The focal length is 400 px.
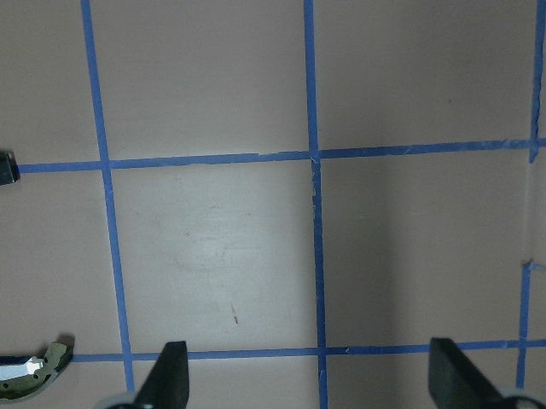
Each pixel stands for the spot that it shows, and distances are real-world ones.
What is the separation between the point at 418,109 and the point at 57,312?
0.490m

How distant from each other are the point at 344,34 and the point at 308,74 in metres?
0.056

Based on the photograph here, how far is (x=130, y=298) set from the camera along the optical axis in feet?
1.578

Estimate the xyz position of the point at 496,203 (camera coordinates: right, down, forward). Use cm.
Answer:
(25.1, -0.3, 44.9)

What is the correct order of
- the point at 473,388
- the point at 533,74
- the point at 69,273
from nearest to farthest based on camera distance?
1. the point at 473,388
2. the point at 533,74
3. the point at 69,273

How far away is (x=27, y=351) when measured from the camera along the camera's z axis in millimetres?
496

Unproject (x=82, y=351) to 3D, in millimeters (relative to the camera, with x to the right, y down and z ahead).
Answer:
(-241, 182, 494)

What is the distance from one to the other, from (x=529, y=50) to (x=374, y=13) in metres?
0.171

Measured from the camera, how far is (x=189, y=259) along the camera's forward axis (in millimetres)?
471

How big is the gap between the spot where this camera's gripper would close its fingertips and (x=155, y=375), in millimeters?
64

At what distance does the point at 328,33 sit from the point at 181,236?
0.281m

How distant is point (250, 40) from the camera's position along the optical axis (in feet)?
1.406

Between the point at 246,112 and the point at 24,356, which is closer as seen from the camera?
the point at 246,112

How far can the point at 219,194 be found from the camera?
1.499 feet

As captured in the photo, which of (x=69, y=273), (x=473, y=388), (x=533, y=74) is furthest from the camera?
(x=69, y=273)

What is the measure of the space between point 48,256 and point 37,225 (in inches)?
1.57

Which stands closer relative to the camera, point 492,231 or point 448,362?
point 448,362

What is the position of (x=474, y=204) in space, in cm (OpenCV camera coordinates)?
(22.7, -0.2, 45.0)

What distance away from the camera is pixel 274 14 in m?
0.423

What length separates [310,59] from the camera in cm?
43.0

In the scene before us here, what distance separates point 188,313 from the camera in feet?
1.581

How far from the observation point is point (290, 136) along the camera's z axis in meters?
0.444

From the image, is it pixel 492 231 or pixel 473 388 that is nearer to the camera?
pixel 473 388

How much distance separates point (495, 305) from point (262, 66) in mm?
388

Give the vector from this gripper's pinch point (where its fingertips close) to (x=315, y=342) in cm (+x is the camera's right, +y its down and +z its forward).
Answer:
(3.6, 11.0, 32.3)

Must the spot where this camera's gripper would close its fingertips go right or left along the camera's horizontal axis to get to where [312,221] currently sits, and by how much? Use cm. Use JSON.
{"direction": "right", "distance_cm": 3.1}

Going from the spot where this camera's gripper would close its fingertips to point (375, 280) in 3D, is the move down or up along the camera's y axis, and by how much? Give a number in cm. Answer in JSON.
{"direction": "down", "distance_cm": 3.1}
